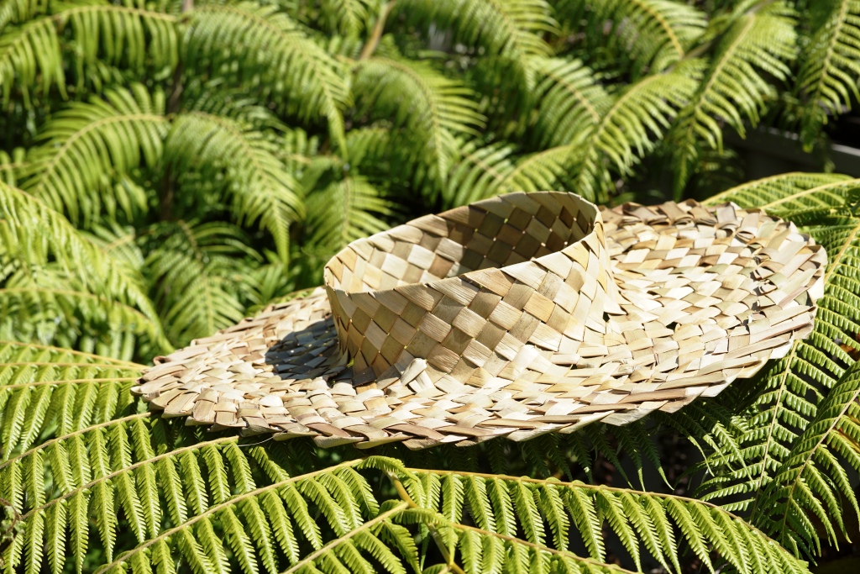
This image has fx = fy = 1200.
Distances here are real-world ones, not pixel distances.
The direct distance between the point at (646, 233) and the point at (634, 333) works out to 14.0 centimeters.
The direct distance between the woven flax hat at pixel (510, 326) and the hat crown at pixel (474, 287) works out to 3.0 centimeters.
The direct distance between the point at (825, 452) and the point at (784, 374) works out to 6.1 centimeters.
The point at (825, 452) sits 64.1 centimeters from the camera.
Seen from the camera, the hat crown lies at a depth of 66.7 centimeters.
